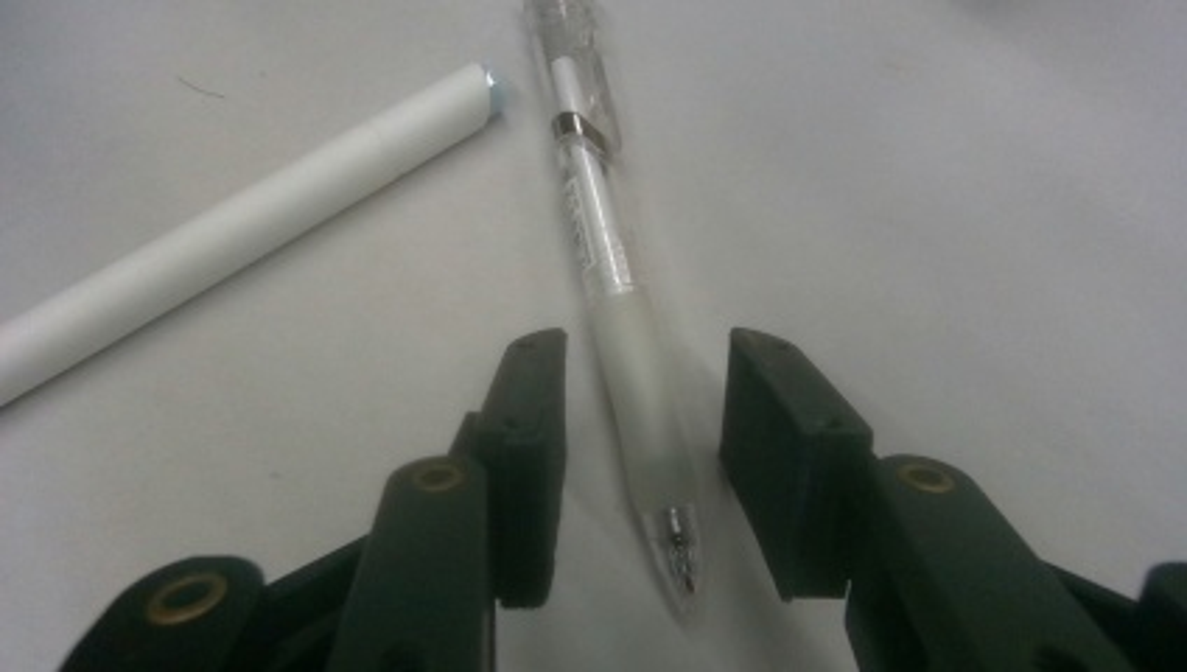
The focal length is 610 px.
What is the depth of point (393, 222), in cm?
13.0
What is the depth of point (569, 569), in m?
0.106
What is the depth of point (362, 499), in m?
0.110
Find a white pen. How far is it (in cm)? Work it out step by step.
Pixel: (656, 460)
Edge pixels: (590, 310), (647, 297)
Apparent size = √((647 - 590)² + (310 - 297)²) = 58 px
Real size ≈ 1.1 cm
Depth = focal length · real size / apparent size = 610 · 1.1 / 58 = 11.6 cm
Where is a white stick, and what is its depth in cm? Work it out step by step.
Pixel: (281, 205)
Edge pixels: (224, 202), (256, 258)
Apparent size = √((256 - 224)² + (258 - 202)²) = 64 px
Real size ≈ 1.2 cm
Depth = focal length · real size / apparent size = 610 · 1.2 / 64 = 11.4 cm
